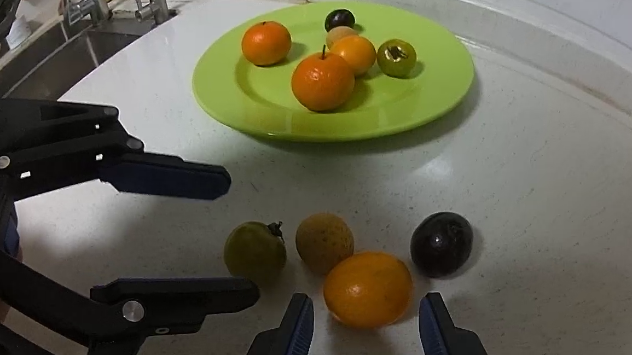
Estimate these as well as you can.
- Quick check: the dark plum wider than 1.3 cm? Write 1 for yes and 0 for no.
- 1
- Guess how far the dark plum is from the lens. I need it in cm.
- 13.8 cm
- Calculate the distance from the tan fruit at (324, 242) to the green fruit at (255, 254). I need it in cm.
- 2.9 cm
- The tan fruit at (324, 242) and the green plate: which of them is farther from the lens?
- the green plate
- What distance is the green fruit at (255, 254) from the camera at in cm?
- 13.2 cm
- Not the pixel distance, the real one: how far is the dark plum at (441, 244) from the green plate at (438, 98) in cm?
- 11.1 cm
